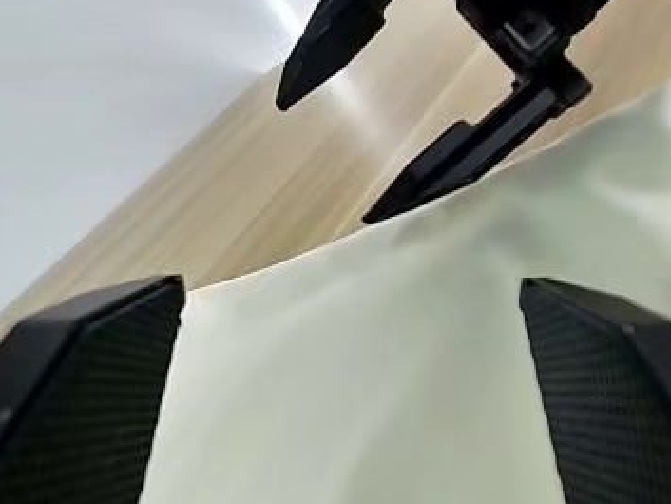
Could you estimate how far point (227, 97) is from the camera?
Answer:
0.805 metres
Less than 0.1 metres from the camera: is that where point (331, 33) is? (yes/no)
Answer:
no
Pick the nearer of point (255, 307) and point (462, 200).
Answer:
point (462, 200)
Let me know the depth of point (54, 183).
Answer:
0.677 metres
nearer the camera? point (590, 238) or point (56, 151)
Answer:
point (590, 238)
